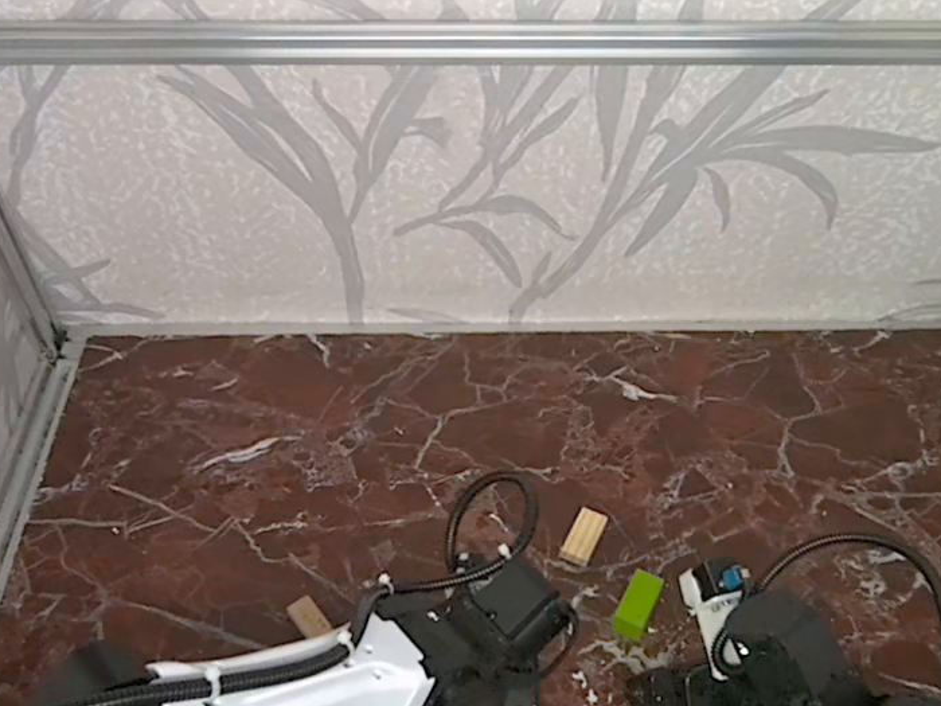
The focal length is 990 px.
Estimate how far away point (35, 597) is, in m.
1.00
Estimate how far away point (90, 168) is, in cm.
109.6
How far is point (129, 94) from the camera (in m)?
1.03
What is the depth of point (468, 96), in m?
1.04
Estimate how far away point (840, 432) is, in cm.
115.2
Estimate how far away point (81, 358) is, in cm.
122.4
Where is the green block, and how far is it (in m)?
(637, 601), 0.979 m
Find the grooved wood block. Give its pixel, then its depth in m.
(589, 525), 1.041 m
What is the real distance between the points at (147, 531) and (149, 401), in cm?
18.9
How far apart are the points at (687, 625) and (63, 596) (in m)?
0.63
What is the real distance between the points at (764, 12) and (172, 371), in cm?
77.6
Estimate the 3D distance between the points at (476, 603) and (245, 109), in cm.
62.4
